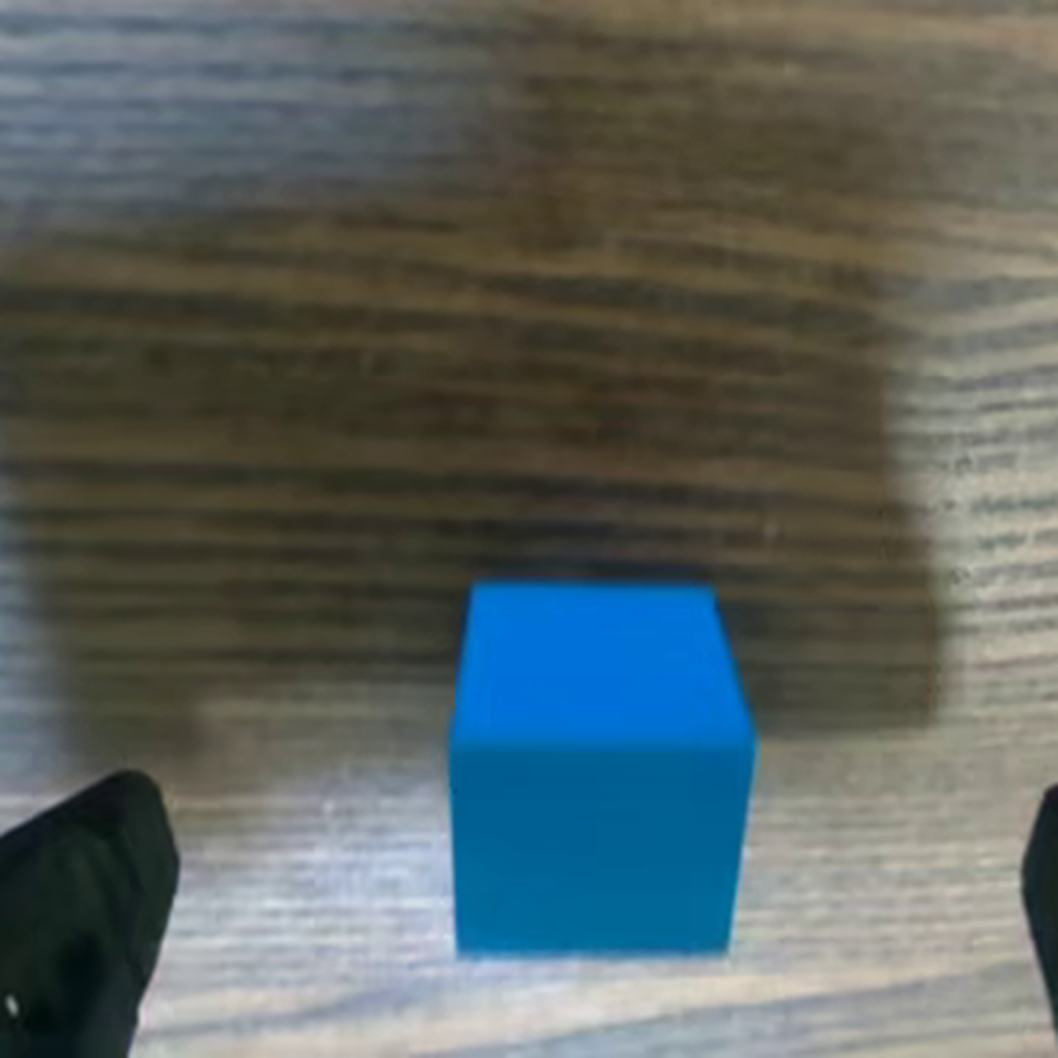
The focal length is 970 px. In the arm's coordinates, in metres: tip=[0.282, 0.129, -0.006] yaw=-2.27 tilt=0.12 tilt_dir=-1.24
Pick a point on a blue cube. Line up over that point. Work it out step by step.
Blue cube: pixel (601, 721)
Spot straight below the gripper: (594, 834)
Error right in the picture ≈ 0.000 m
Error up in the picture ≈ 0.021 m
Picture right, in the arm's axes = (cos(yaw), sin(yaw)) = (cos(-2.27), sin(-2.27)) = (-0.644, -0.765)
Picture up, in the arm's axes = (-sin(yaw), cos(yaw)) = (0.765, -0.644)
Move = error right * picture right + error up * picture up = 0.000 * (-0.644, -0.765) + 0.021 * (0.765, -0.644) = (0.016, -0.014) m
Target = tip + move = (0.282, 0.129) + (0.016, -0.014) = (0.298, 0.115) m
Length of the move = sqrt(0.016^2 + (-0.014)^2) = 0.021 m
Lined up to begin with (within 0.02 m)? 0.021 >= 0.02, so no
